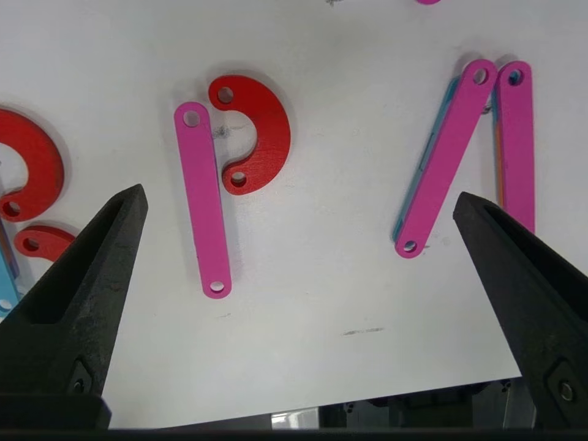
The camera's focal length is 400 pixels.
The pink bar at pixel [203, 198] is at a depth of 24 cm.
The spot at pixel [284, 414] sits 34 cm from the camera.
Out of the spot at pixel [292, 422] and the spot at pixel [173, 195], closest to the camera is the spot at pixel [173, 195].
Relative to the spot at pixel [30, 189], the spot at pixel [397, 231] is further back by 5 cm.
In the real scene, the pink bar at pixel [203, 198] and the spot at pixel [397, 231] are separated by 14 cm, point to point.
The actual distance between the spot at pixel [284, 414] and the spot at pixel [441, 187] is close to 23 cm.
